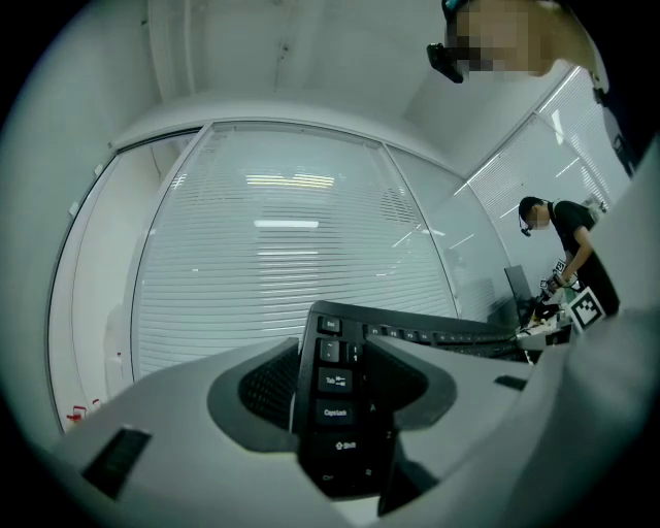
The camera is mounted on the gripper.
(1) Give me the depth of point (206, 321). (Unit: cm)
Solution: 33.5 cm
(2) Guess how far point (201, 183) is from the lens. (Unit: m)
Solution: 0.487 m
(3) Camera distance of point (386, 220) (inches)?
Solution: 26.0 in
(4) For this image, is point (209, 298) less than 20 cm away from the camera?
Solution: No
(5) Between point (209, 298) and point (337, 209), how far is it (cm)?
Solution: 53.7 cm
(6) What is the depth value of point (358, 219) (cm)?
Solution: 61.6 cm
